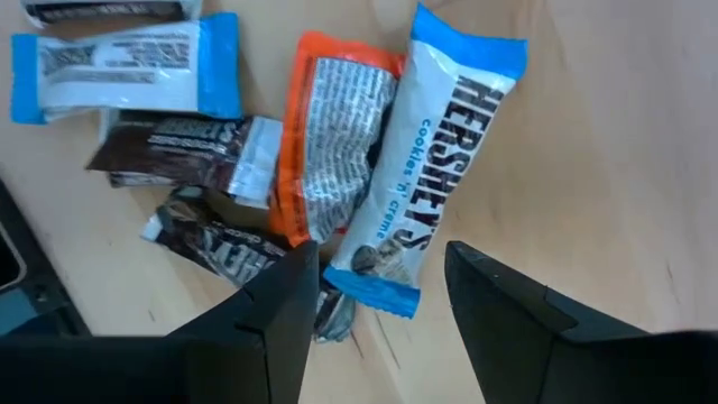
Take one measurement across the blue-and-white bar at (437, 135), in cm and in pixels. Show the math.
True span ≈ 8.7 cm
Edge pixels: (377, 308), (472, 35)
Span in the image = √((472 − 377)² + (308 − 35)²) = 289 px
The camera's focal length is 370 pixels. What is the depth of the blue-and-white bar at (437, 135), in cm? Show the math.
Depth = focal length × true span ÷ span in the image = 370 × 8.7 ÷ 289 = 11.1 cm
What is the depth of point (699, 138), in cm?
9.6
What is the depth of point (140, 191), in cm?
14.9
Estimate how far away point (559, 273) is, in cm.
11.4
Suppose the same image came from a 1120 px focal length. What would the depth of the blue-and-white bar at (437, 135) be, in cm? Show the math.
Depth = focal length × true span ÷ span in the image = 1120 × 8.7 ÷ 289 = 33.7 cm
